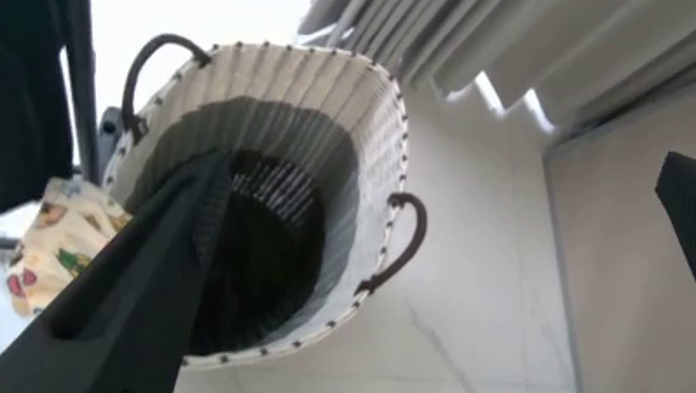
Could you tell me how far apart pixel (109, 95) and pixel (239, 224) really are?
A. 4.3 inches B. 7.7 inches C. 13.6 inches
C
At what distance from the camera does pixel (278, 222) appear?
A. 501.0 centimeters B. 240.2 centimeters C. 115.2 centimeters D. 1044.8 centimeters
C
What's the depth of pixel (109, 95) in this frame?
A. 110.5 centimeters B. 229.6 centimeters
A
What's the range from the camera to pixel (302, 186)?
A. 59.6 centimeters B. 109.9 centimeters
B
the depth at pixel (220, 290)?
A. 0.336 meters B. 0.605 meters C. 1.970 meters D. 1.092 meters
D
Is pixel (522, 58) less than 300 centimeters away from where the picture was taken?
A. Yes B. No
A
